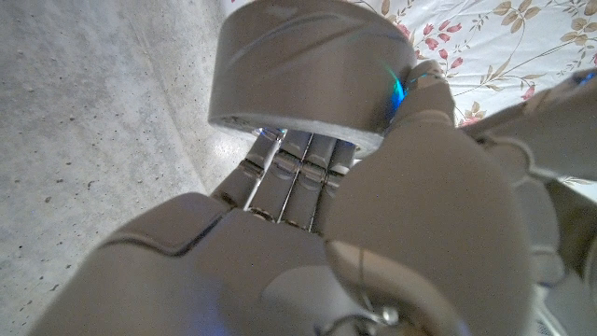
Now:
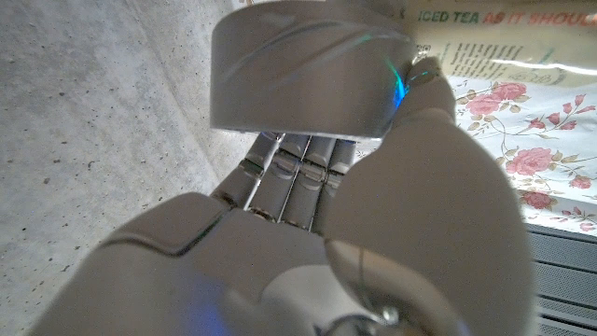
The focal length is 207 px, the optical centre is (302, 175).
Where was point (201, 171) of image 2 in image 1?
[194, 191]
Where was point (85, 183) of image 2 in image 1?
[83, 202]
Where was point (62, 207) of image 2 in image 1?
[59, 226]
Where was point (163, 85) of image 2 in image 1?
[164, 110]
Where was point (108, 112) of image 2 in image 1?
[112, 135]
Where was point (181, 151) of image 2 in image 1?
[176, 172]
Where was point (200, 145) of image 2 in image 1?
[194, 166]
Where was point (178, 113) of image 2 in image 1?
[176, 136]
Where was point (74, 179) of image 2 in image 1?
[73, 198]
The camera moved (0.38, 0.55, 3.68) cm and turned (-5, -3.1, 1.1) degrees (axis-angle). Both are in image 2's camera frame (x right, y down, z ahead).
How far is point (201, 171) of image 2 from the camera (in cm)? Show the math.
Same point in image 1: (194, 191)
Lens distortion: small
Without the rotation = (194, 191) rotated by (5, 3.1, -1.1) degrees = (208, 175)
Parallax in x = 208 − 201 = 7 px, too small to triangulate
Estimated depth ≈ 62.7 cm
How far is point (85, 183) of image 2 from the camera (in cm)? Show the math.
Same point in image 1: (83, 202)
Lens distortion: small
Without the rotation = (83, 202) rotated by (5, 3.1, -1.1) degrees = (107, 187)
Parallax in x = 107 − 85 = 22 px
Pixels from centre = 107 − 302 = -195 px
Depth = (focal length × move right − pixels from centre × move ahead) / parallax = (207 × 0.38 − (-195) × 3.68) / 22 = (78.66 − (-717.6)) / 22 = 796.26 / 22 = 36.2 cm
